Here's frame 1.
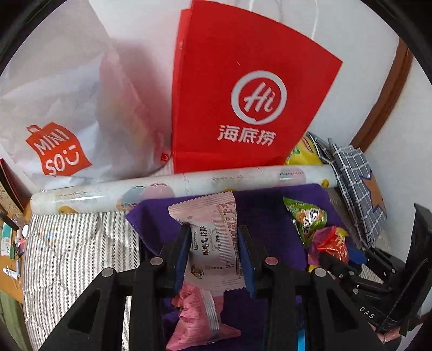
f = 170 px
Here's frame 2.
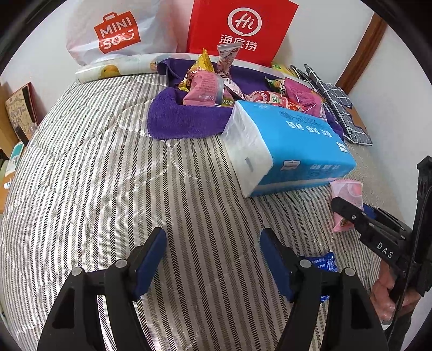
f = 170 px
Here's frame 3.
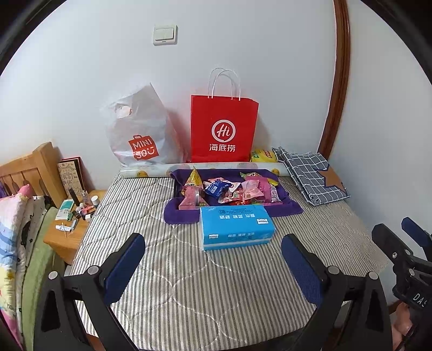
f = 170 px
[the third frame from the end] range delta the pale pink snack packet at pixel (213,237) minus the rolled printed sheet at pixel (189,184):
-0.105 meters
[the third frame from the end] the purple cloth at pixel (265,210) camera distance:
0.257 meters
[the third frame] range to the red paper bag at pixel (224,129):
0.554 meters
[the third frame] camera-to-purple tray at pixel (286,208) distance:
0.430 meters
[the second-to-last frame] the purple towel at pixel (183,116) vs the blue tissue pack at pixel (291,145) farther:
the purple towel
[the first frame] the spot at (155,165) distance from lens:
0.265 meters
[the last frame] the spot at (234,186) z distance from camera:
0.466 meters
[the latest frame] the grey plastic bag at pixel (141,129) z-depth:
0.464 meters
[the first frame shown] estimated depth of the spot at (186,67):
0.147 meters
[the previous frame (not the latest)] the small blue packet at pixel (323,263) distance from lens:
0.117 meters
